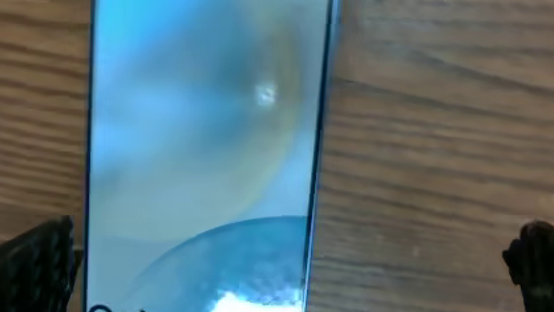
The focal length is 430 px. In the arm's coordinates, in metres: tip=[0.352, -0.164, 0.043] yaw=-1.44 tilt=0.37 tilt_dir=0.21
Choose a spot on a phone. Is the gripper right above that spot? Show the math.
Phone: at (209, 93)
Spot straight below the gripper: (283, 190)
Offset right in the image ≈ -0.024 m
Offset up in the image ≈ 0.030 m
Image right, in the arm's axes = (cos(yaw), sin(yaw)) = (cos(-1.44), sin(-1.44)) = (0.130, -0.991)
Image up, in the arm's axes = (-sin(yaw), cos(yaw)) = (0.991, 0.130)
Move = offset right * image right + offset up * image up = -0.024 * (0.130, -0.991) + 0.030 * (0.991, 0.130) = (0.027, 0.028) m
New position = tip + move = (0.352, -0.164) + (0.027, 0.028) = (0.379, -0.136) m
Distance to move = sqrt(0.027^2 + 0.028^2) = 0.039 m
Lined up (within 0.02 m)? 0.039 >= 0.02, so no
